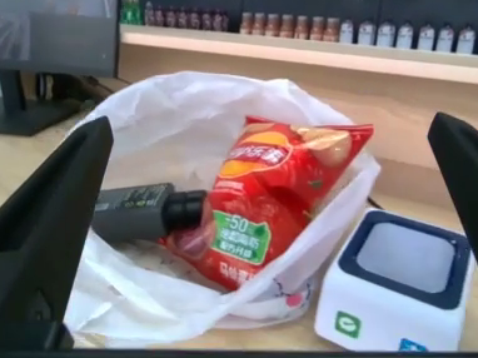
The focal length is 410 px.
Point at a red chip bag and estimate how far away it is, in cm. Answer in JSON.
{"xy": [275, 202], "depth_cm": 36.2}
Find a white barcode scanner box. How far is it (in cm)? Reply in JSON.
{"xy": [394, 283], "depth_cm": 29.1}
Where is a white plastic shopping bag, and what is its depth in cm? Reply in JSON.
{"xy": [145, 294], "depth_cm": 30.9}
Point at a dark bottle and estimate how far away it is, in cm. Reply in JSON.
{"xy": [139, 210], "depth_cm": 39.5}
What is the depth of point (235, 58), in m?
0.71
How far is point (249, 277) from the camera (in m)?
0.33
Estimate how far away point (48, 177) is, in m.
0.10
